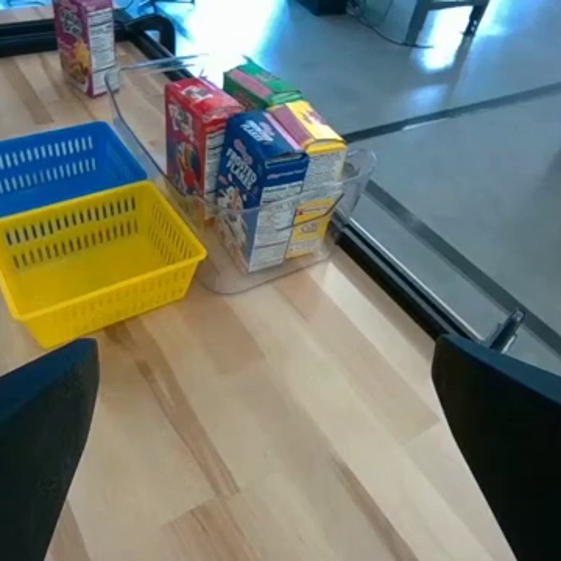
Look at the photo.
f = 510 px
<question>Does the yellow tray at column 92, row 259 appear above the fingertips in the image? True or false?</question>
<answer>True.</answer>
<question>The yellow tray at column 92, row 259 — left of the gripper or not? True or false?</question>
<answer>True</answer>
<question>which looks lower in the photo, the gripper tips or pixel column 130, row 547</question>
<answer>In the photo, pixel column 130, row 547 appears lower than the gripper tips.</answer>
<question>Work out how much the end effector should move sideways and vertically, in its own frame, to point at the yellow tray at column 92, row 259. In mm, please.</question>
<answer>The sideways and vertical offset from the gripper's axis to the yellow tray at column 92, row 259 is 137 mm left and 90 mm down.</answer>
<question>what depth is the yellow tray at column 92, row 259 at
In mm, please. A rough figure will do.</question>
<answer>The yellow tray at column 92, row 259 lies at roughly 464 mm from the camera.</answer>
